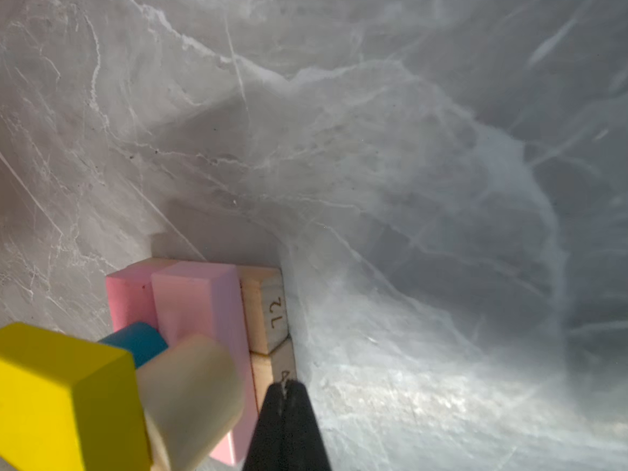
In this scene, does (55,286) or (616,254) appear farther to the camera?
(55,286)

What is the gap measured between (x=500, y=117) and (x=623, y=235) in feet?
0.118

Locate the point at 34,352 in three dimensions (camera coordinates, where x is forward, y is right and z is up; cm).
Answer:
(9.3, -7.3, -2.8)

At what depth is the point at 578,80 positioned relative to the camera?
8.4cm

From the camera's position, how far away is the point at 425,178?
0.342 feet

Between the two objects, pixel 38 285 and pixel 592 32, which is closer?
pixel 592 32

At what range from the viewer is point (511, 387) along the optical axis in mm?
108

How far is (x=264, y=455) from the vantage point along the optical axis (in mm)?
73

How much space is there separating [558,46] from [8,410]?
15.9cm

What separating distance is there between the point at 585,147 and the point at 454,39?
39 mm

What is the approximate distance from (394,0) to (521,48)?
34 millimetres

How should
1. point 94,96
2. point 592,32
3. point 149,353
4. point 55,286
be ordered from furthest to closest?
point 55,286, point 94,96, point 149,353, point 592,32

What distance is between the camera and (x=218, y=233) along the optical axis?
5.76 inches

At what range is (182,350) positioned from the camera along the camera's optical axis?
0.371 ft

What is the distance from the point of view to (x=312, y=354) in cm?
13.8

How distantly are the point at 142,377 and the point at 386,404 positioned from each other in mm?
77

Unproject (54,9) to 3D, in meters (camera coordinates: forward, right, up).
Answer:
(0.166, -0.134, 0.109)

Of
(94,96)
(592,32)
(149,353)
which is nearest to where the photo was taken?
(592,32)

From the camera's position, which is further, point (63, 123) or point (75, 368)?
point (63, 123)

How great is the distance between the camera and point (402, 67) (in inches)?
3.91

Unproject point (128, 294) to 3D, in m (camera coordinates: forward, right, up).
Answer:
(0.135, -0.071, -0.020)

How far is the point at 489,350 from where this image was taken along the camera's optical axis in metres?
0.108
